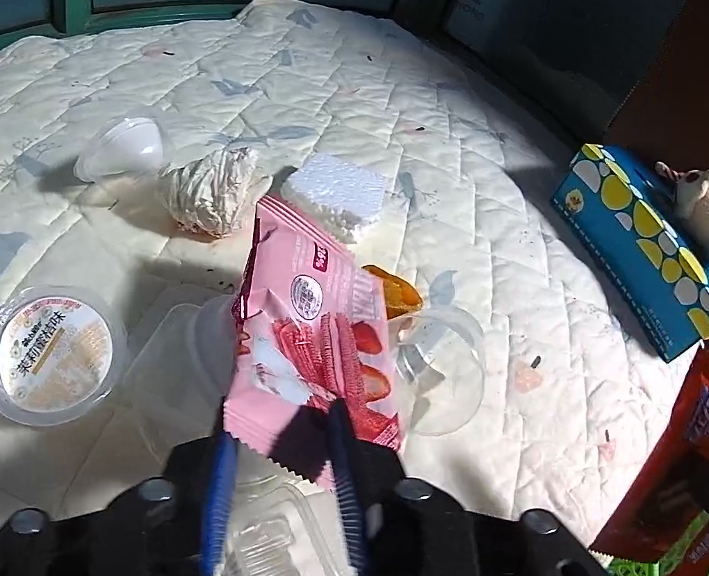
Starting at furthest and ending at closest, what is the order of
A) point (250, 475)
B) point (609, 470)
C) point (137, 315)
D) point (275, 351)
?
1. point (609, 470)
2. point (137, 315)
3. point (250, 475)
4. point (275, 351)

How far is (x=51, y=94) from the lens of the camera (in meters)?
0.294

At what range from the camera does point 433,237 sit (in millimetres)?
327

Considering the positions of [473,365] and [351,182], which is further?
[351,182]

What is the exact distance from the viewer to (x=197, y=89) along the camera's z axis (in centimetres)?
36.0

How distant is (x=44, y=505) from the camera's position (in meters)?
0.132

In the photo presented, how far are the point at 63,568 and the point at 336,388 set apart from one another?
0.347 feet

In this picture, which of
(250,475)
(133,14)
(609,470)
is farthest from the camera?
(133,14)

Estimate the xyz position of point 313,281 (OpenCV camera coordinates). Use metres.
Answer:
(-0.017, -0.003, 0.179)

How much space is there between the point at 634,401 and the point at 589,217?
0.192 m

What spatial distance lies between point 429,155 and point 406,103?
10.7 centimetres

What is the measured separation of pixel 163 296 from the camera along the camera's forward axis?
0.219 m

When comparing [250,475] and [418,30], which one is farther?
[418,30]

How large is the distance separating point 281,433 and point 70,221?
21.2 centimetres

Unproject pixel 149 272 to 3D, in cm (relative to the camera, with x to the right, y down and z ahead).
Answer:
(-11.7, -1.0, 22.5)

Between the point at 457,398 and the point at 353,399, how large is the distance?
0.391ft

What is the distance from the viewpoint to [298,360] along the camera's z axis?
14.5cm

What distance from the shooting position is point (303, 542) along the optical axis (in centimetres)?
16.7

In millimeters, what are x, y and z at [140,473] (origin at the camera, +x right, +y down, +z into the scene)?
(-92, 83, 160)

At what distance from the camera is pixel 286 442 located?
111 mm

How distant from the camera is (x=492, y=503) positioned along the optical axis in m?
0.209

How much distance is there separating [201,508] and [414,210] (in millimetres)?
300

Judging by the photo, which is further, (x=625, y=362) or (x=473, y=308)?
(x=625, y=362)
